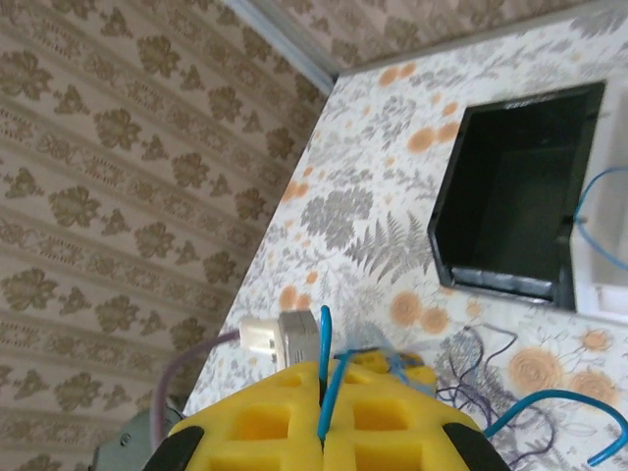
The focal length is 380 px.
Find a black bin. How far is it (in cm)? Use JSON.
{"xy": [500, 228], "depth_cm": 39.4}
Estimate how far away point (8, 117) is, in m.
0.533
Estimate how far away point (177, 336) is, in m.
0.727
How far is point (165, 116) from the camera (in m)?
0.656
